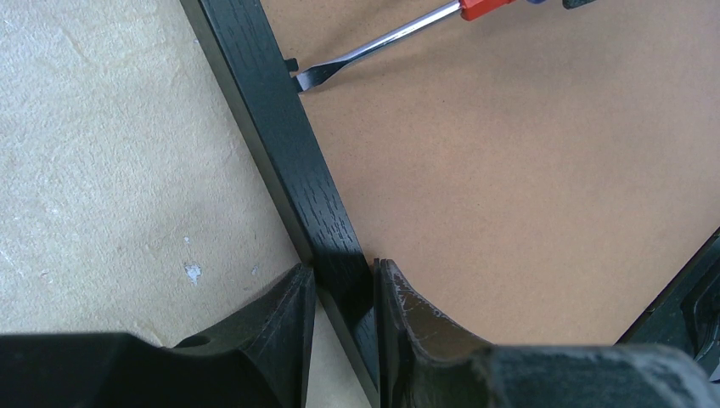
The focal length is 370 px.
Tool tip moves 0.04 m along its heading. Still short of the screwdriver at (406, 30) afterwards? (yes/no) Yes
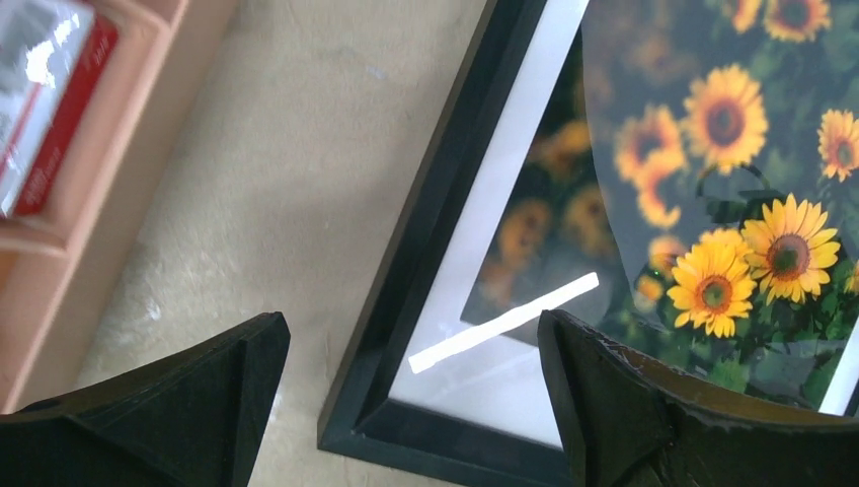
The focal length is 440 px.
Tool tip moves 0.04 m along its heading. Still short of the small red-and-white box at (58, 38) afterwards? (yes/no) Yes
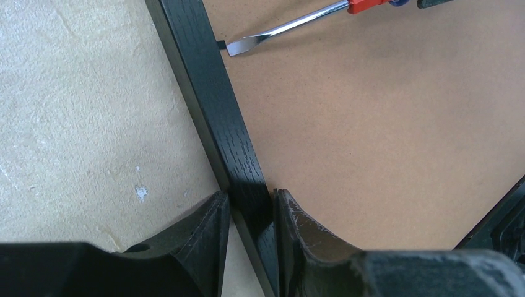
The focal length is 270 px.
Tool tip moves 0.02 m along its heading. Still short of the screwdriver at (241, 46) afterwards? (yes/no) Yes
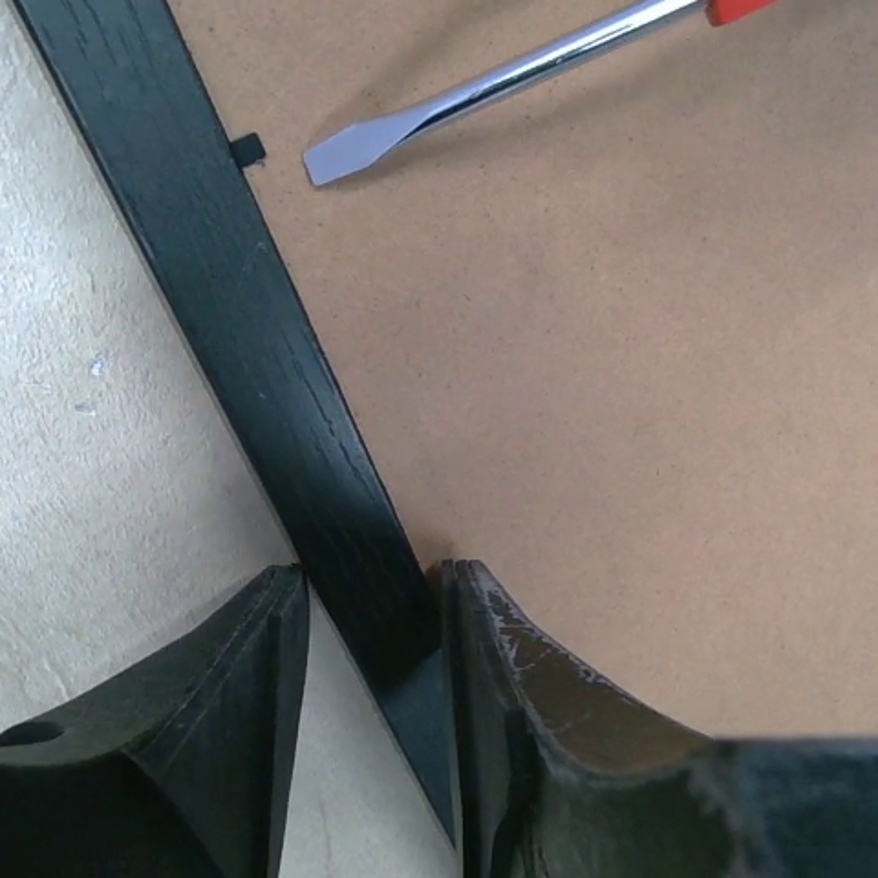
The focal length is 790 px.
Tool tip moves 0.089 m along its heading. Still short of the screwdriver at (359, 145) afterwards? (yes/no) No
